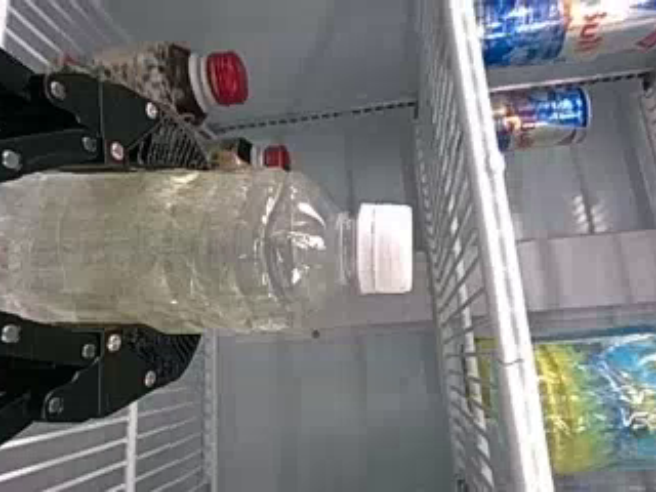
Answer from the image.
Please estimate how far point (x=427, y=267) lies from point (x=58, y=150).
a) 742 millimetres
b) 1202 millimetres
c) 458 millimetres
c)
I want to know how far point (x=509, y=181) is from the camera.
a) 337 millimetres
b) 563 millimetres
b)
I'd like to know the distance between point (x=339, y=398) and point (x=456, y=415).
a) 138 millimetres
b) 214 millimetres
a)
